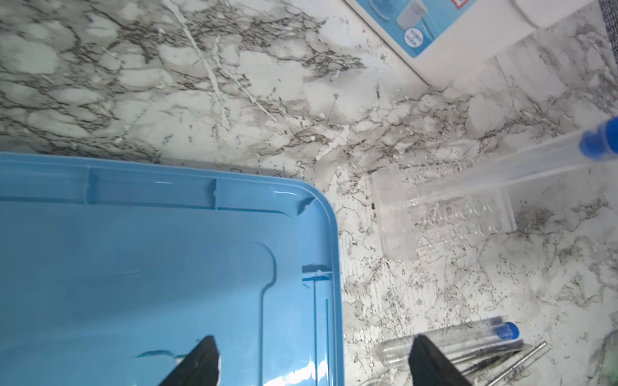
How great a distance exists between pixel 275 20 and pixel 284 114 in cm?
8.4

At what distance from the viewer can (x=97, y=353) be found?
0.495 feet

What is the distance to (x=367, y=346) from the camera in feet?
0.70

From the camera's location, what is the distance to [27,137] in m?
0.17

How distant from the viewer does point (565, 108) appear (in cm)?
38.9

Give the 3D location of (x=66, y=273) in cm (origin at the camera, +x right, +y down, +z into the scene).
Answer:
(-14.2, 4.4, 15.4)

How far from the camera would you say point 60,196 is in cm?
15.8

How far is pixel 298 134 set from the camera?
0.750 ft

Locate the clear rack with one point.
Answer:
(443,213)

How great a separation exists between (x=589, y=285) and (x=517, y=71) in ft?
0.94

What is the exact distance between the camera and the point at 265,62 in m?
0.23

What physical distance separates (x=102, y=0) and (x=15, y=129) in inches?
4.04

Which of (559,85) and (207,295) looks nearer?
(207,295)

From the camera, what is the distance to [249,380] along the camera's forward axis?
0.574 feet

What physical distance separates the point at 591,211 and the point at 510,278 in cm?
20.9

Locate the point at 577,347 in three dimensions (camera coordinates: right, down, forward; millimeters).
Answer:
(328, 177, 306)

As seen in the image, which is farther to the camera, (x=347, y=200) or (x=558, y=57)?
(x=558, y=57)

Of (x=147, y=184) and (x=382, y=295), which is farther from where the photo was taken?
(x=382, y=295)
